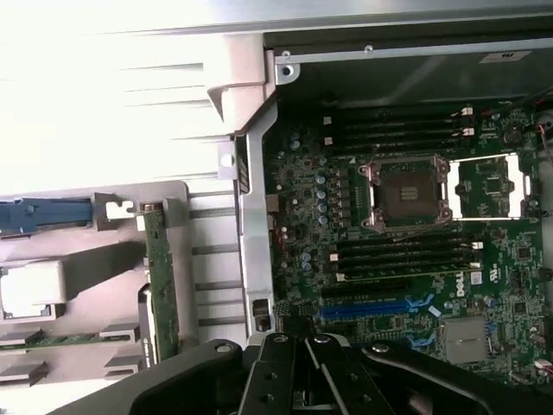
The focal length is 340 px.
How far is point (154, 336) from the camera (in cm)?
29.1
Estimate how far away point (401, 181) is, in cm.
35.3
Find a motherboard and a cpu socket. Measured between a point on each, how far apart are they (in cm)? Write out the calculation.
Motherboard: pixel (406, 213), depth ≈ 35.4 cm
Cpu socket: pixel (406, 188), depth ≈ 35.4 cm
Offset in the image plane ≈ 2.7 cm
Depth offset = 35.4 − 35.4 = 0.0 cm
Total distance = √(offset in the image plane² + depth offset²) = √(2.7² + 0.0²) = 2.7 cm
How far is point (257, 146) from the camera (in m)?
0.22
